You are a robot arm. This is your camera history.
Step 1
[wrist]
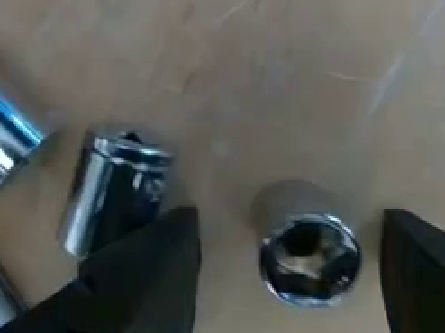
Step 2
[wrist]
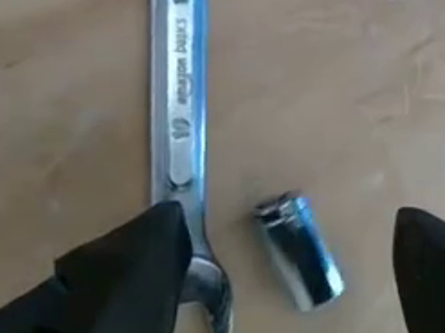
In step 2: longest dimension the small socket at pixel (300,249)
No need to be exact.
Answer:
2 cm
